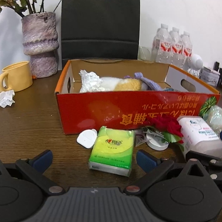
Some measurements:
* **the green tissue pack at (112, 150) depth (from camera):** 15 cm
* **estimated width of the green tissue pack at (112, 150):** 5 cm
